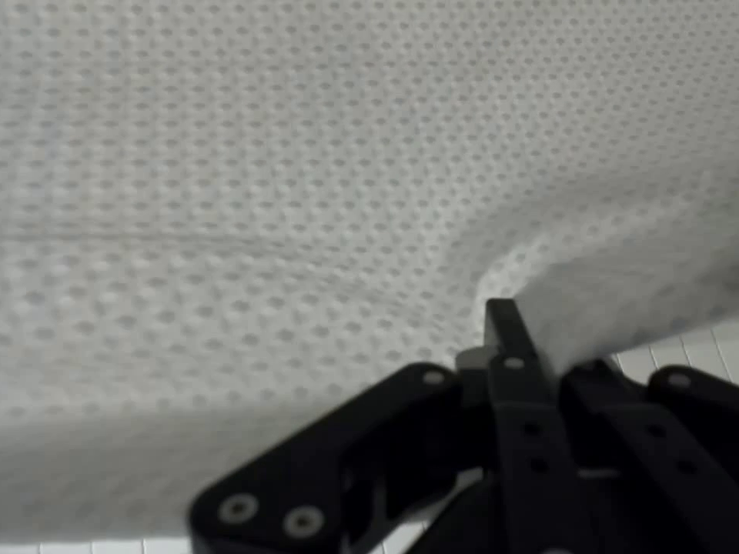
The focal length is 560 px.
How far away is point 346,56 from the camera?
233mm

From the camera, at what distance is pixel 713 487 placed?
3.07 inches

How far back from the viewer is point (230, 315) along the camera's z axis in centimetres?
19.0

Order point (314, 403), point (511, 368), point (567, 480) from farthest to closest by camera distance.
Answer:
1. point (314, 403)
2. point (511, 368)
3. point (567, 480)

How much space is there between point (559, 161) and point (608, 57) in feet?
0.192

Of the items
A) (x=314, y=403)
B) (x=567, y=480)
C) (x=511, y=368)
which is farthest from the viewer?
(x=314, y=403)

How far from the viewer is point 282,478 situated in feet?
0.297

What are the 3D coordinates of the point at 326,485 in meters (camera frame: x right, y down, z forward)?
(-0.007, 0.033, 0.089)

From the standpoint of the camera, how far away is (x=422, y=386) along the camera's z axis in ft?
0.373

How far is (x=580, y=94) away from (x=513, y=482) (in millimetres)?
194

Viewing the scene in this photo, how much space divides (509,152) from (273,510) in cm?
17.4

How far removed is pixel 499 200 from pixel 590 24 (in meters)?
0.096

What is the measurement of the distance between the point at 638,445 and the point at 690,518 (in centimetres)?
1.8

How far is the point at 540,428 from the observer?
9.4 cm

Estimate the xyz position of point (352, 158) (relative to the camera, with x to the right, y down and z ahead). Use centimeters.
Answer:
(-0.6, -4.6, 21.9)

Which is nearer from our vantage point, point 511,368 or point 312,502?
point 312,502

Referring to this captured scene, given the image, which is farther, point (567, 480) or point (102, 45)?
point (102, 45)

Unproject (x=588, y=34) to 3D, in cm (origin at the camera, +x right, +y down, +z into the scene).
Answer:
(9.4, -10.5, 23.7)

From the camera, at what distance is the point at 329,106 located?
0.227 meters

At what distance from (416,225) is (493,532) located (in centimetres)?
14.1

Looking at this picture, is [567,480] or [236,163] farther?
[236,163]

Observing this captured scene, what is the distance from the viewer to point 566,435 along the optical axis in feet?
0.302

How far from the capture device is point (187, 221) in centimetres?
20.4
